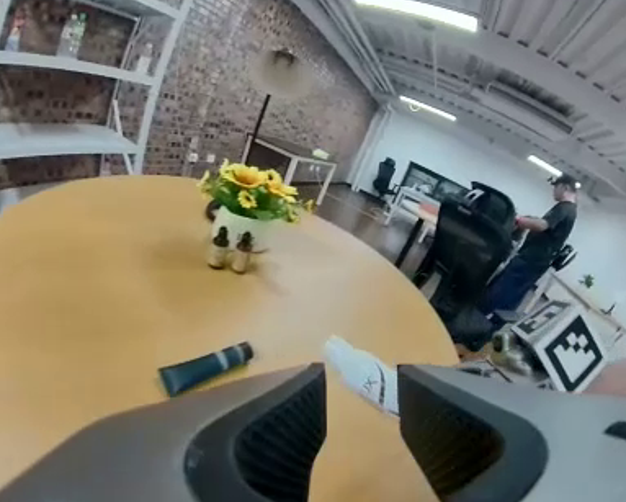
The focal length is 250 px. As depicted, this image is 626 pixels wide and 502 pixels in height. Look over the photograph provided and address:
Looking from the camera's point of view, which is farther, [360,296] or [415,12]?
[415,12]

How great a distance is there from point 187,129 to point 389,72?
154.05 inches

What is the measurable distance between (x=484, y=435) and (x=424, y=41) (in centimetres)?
437.2

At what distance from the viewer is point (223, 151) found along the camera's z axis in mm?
2721

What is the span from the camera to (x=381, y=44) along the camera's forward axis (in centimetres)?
340.2

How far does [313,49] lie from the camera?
283.9 centimetres

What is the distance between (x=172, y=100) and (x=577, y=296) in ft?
15.56

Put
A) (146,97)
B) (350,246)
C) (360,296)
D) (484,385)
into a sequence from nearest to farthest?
(484,385) < (360,296) < (350,246) < (146,97)

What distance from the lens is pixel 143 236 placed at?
460 mm

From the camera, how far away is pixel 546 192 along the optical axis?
3761mm

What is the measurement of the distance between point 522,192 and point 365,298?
222.81 inches

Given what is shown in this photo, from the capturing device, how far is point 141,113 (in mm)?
1751

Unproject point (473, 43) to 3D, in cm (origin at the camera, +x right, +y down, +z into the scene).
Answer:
(169.4, -235.5, 186.9)

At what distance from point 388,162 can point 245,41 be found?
373.6 cm

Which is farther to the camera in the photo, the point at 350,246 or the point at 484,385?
the point at 350,246

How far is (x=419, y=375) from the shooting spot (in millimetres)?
89

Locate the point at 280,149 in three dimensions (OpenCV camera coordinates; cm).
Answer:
(-39.9, -115.9, 274.6)

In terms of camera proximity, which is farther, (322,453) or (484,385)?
(322,453)

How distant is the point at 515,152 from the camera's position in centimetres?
387.0

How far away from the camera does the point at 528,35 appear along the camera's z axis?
140.9 centimetres

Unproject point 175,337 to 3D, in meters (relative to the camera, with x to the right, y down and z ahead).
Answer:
(-0.183, 0.114, 0.309)

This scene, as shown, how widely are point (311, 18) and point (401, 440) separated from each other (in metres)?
3.84

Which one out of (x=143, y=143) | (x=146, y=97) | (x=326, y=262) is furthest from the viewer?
(x=146, y=97)
